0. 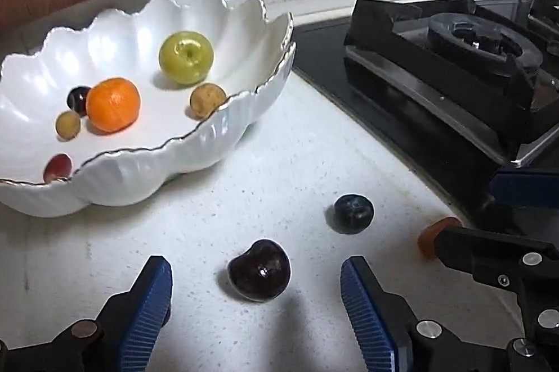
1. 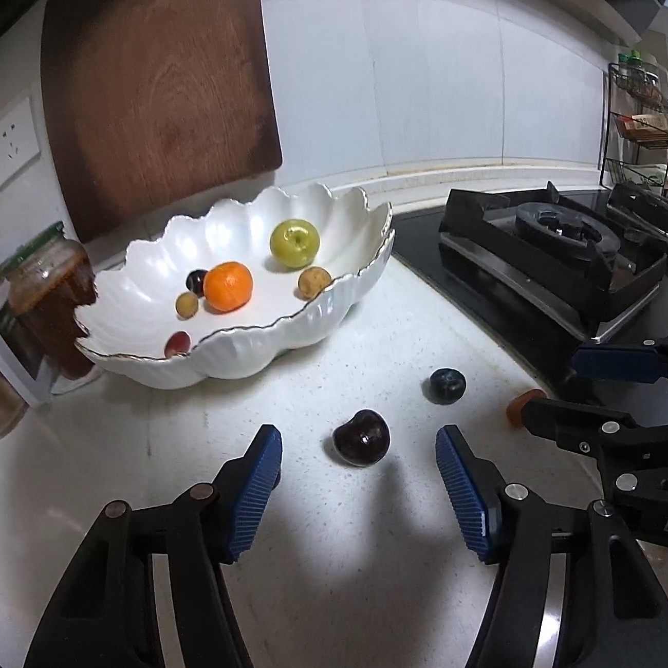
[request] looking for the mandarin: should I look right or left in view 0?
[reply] Left
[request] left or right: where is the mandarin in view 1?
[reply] Left
